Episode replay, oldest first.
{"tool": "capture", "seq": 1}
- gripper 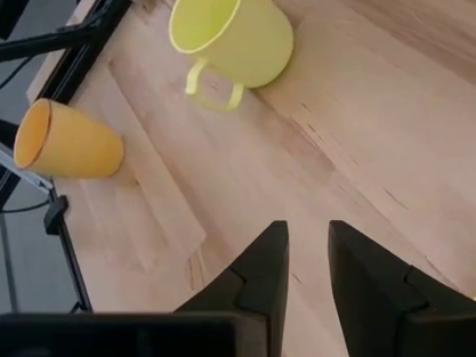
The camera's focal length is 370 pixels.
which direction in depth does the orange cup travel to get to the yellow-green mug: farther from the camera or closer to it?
closer
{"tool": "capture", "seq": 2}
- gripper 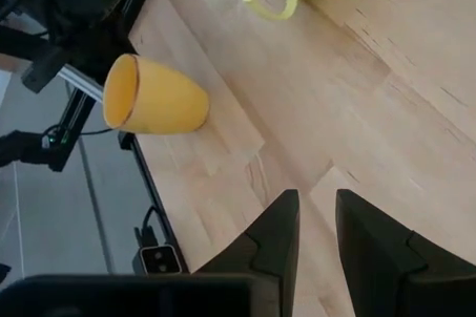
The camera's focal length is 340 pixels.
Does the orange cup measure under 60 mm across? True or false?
false
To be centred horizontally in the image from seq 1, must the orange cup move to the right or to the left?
right
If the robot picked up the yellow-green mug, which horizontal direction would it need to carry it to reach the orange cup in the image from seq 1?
left
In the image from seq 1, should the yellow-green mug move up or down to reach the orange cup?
down
